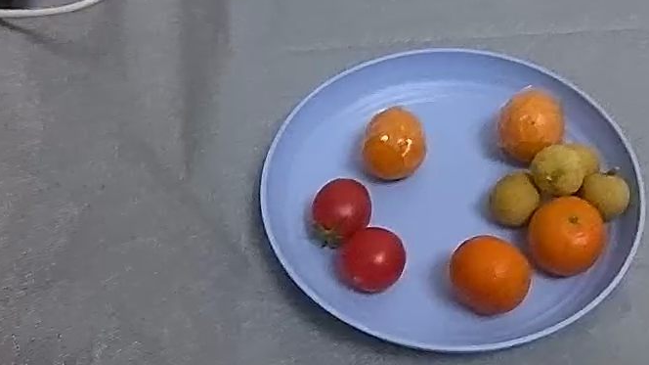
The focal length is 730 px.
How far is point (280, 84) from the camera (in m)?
0.457
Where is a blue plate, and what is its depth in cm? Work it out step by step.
Location: (300, 137)
Edges: (258, 201), (644, 201)
Size in pixels = 644 - 258 = 386 px
Physical size ≈ 20.1 cm
Distance = focal length * physical size / size in pixels = 730 * 20.1 / 386 = 38.0 cm
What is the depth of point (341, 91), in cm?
42.4
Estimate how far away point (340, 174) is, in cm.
40.2
